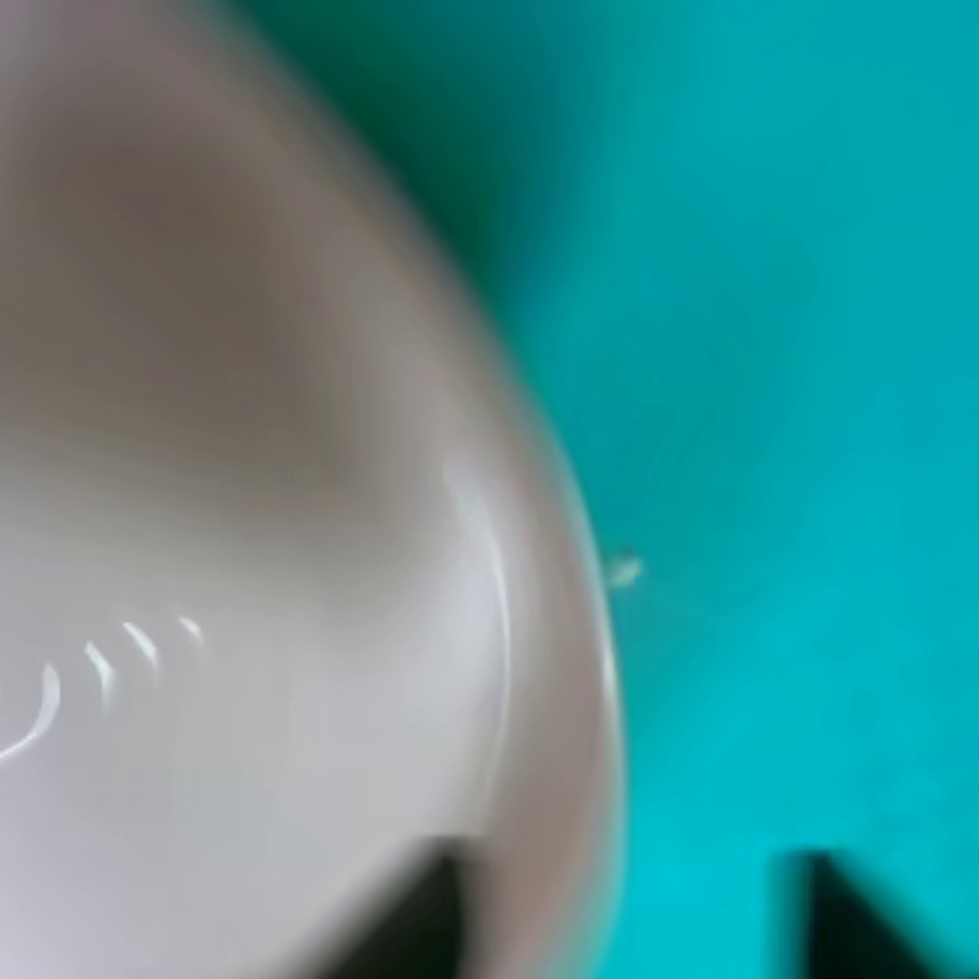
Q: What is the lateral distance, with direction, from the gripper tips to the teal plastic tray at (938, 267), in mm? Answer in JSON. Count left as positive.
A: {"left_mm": -44}
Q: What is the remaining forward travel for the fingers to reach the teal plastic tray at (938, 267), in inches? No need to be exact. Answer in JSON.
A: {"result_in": 3}
